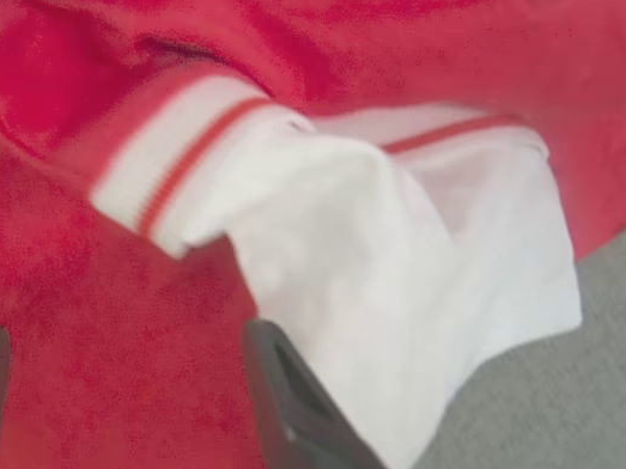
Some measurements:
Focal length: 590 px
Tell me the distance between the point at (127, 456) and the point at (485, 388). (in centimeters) 12.6 centimetres.
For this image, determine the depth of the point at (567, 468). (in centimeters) 23.2 centimetres.
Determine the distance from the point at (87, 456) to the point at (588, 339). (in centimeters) 18.7 centimetres.
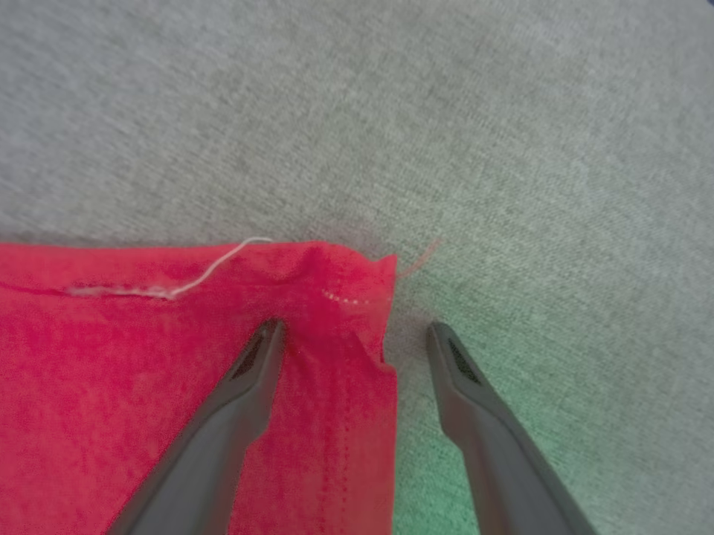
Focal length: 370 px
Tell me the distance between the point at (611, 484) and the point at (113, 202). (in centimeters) 15.5 centimetres.
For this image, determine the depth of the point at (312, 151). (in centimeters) 9.0 centimetres.
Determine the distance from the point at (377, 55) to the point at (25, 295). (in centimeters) 10.4 centimetres.
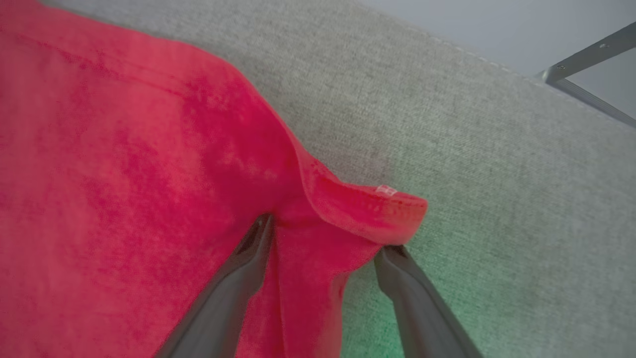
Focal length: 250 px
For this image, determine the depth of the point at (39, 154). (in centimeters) 9.1 centimetres.
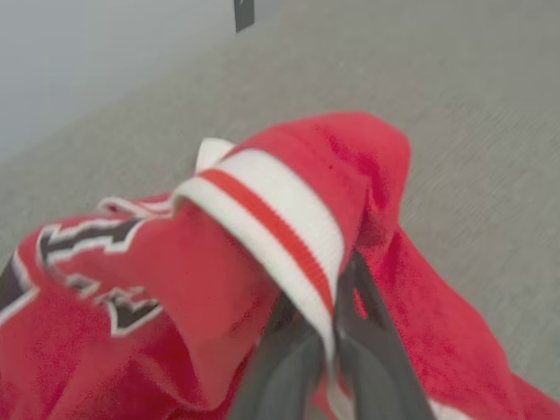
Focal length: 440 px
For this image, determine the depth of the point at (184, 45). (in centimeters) 50.7 centimetres.
